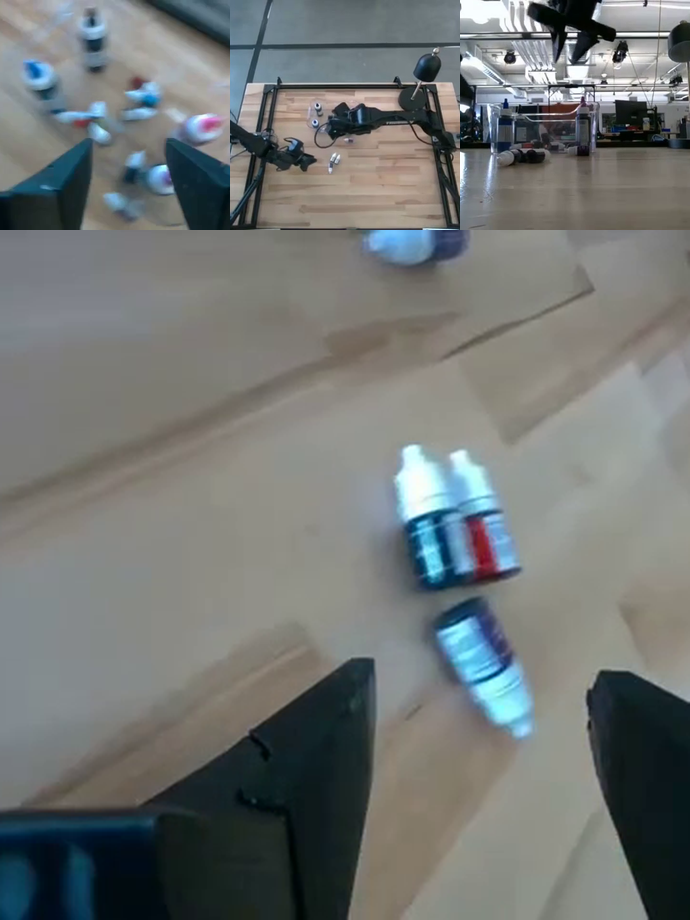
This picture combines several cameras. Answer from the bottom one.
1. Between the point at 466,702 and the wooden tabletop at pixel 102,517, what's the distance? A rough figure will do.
121 mm
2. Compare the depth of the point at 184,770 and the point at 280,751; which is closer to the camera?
The point at 280,751
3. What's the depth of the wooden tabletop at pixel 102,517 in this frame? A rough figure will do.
158 mm
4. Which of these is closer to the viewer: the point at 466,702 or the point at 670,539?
The point at 466,702
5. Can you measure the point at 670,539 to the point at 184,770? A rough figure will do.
269 mm
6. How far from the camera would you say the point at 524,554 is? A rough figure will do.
240 mm
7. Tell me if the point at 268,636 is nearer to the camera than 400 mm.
Yep
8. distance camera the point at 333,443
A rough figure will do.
205 mm
